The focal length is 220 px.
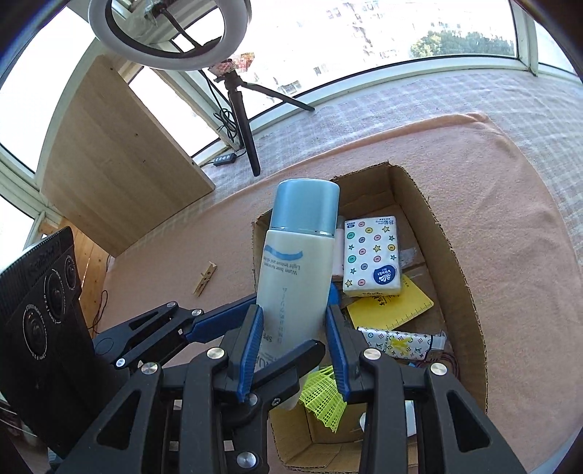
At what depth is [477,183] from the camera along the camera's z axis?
0.196 meters

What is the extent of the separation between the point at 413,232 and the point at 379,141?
0.164 m

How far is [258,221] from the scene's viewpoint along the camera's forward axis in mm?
246

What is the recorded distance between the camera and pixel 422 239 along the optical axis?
0.194 metres

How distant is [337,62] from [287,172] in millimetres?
297

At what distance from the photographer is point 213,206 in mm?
409

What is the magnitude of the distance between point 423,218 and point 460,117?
240 millimetres

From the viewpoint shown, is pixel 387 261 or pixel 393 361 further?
pixel 387 261

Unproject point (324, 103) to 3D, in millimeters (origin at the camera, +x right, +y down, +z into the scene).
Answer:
(68, -320, 400)

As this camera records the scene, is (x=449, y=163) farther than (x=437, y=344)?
Yes

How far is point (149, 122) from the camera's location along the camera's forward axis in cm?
30.1

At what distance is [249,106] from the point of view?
436mm

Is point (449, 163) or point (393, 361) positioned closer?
point (393, 361)

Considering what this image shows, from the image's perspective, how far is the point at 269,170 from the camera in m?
0.382

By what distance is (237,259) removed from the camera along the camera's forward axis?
326 mm

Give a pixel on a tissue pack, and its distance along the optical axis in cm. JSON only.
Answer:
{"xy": [372, 255], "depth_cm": 19.6}

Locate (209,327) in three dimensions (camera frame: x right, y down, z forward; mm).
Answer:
(-52, 47, 129)

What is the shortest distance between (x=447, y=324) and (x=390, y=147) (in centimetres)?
24.5
